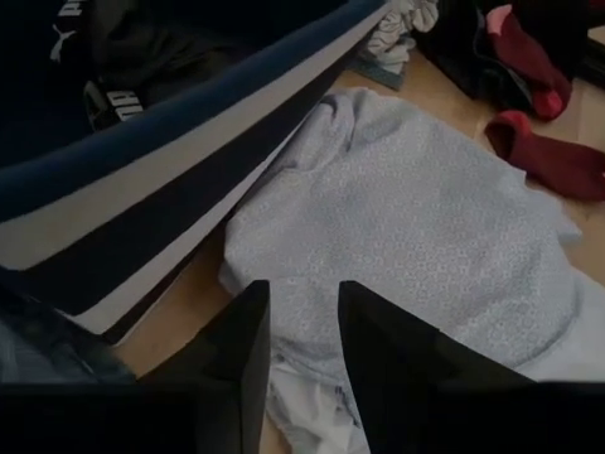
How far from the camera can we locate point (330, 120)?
0.301m

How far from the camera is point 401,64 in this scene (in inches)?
19.44

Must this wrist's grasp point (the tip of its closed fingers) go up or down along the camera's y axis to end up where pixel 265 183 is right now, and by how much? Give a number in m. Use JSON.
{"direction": "up", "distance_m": 0.050}

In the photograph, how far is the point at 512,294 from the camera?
0.278 metres

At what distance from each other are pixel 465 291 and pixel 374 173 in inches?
4.57

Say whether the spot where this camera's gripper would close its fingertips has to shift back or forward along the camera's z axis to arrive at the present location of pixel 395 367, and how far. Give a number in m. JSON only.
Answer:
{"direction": "back", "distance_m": 0.038}

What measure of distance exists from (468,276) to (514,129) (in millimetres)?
294

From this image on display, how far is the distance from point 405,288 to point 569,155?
1.122 ft

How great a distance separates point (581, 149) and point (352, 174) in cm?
33.4

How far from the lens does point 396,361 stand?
71 mm

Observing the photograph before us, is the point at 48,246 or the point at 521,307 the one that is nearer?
the point at 48,246

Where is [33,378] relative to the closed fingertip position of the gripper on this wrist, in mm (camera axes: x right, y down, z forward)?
(-148, 63, 98)

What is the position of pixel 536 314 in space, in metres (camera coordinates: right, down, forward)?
(0.152, 0.057, 0.277)

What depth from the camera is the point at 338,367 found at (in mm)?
277

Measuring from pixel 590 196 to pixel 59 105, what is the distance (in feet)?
1.879

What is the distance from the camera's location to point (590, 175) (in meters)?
0.490

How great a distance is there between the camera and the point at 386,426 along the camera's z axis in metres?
0.076

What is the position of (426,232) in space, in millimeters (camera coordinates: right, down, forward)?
(90, 4, 308)

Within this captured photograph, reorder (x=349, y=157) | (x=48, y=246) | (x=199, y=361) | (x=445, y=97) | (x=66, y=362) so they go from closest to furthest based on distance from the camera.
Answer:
1. (x=199, y=361)
2. (x=48, y=246)
3. (x=66, y=362)
4. (x=349, y=157)
5. (x=445, y=97)

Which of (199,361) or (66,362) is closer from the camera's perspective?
(199,361)

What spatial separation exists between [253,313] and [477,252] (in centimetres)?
25.0

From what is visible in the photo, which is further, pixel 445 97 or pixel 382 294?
pixel 445 97

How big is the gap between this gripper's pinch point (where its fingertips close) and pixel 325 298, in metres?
0.158

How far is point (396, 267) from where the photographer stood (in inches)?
11.48

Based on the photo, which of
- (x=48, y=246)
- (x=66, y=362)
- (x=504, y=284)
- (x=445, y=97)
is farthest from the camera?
(x=445, y=97)

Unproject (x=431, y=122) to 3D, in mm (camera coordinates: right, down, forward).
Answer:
(111, -90, 364)

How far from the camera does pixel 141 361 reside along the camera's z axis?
281 millimetres
